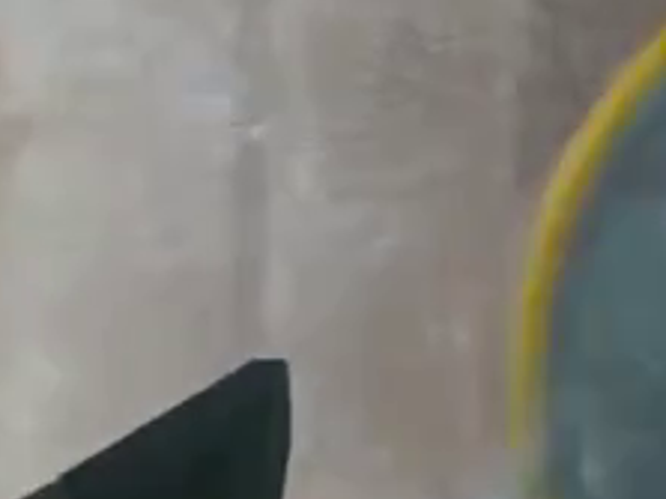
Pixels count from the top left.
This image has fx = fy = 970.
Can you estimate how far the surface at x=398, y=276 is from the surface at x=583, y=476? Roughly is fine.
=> 0.10 metres
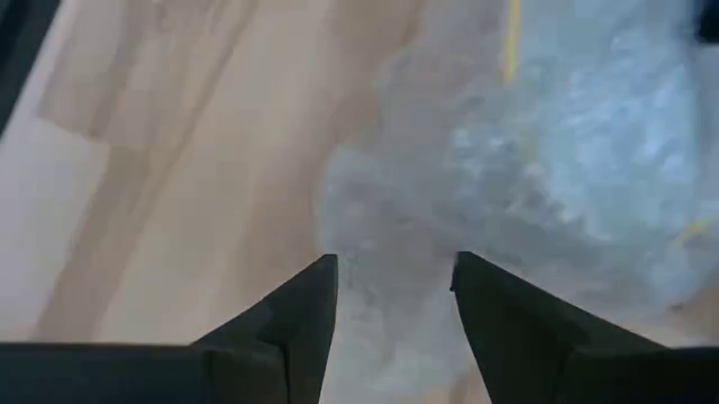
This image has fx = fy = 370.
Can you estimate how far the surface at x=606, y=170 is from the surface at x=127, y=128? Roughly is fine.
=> 0.26 metres
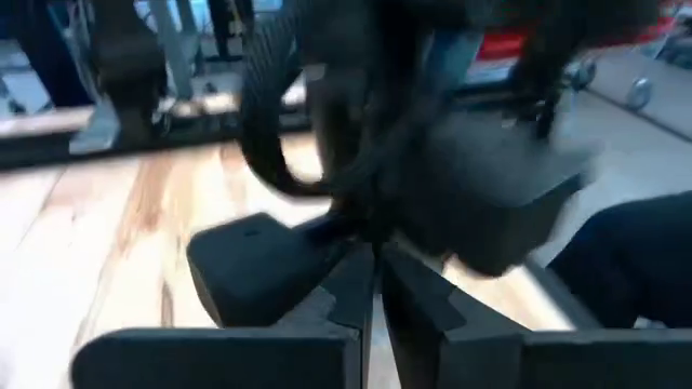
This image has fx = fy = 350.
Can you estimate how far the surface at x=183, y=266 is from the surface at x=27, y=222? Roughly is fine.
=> 0.19 metres
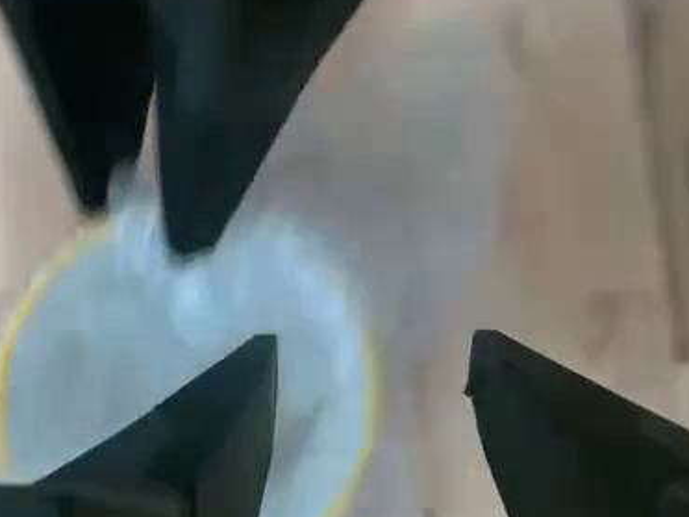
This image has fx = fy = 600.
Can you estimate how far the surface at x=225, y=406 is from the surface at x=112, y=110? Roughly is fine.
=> 0.10 metres
